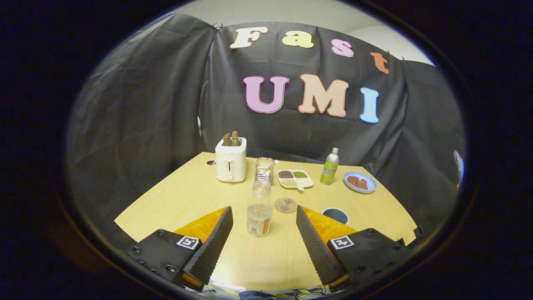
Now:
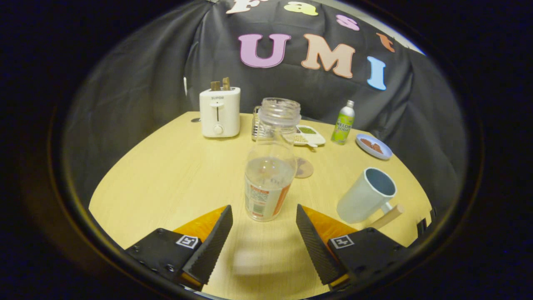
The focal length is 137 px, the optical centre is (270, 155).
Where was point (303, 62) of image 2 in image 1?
[300, 107]
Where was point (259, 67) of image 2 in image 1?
[263, 112]
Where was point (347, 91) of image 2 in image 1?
[340, 130]
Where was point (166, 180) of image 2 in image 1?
[193, 211]
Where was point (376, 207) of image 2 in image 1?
hidden
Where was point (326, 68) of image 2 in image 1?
[321, 110]
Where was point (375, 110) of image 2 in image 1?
[368, 144]
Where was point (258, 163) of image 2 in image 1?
[251, 210]
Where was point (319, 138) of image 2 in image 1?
[308, 182]
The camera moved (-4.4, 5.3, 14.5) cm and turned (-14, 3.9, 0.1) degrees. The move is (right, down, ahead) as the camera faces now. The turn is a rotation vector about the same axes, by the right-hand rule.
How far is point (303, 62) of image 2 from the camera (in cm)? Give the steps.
Match in image 1: (300, 107)
Lens distortion: too large to triangulate
Estimated depth: about 57.9 cm
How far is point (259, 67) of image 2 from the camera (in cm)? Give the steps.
Match in image 1: (263, 112)
Lens distortion: too large to triangulate
Estimated depth: about 60.6 cm
